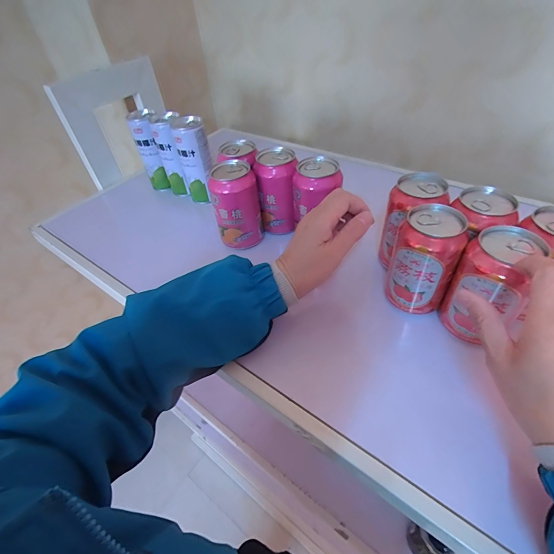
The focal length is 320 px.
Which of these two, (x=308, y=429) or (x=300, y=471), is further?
(x=300, y=471)

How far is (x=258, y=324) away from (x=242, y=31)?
657 mm

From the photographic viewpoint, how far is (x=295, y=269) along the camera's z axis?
320mm

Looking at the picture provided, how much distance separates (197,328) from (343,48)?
1.931 feet

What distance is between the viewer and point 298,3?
0.60 m

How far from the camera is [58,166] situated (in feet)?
2.49

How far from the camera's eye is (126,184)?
0.63 meters

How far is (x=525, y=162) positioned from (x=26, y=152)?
3.226ft

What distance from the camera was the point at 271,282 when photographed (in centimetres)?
32.5

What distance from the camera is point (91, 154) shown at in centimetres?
71.4

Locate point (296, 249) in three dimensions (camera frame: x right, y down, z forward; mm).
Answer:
(19, -27, 323)

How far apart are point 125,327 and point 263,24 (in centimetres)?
65.8

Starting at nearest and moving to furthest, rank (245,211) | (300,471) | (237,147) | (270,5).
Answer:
1. (245,211)
2. (237,147)
3. (270,5)
4. (300,471)

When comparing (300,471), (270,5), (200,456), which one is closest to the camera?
(270,5)

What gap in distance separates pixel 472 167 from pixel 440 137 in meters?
0.08

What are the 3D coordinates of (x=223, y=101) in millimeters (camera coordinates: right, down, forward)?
(-133, -435, 803)

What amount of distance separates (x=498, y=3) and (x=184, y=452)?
5.196ft

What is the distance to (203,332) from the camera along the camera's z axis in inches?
12.09

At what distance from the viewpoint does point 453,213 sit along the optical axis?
1.044ft

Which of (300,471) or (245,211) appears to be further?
(300,471)

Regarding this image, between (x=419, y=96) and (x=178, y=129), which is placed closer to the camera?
(x=178, y=129)

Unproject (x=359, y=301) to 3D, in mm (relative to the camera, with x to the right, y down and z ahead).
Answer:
(106, 32, 416)

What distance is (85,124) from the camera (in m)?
0.63
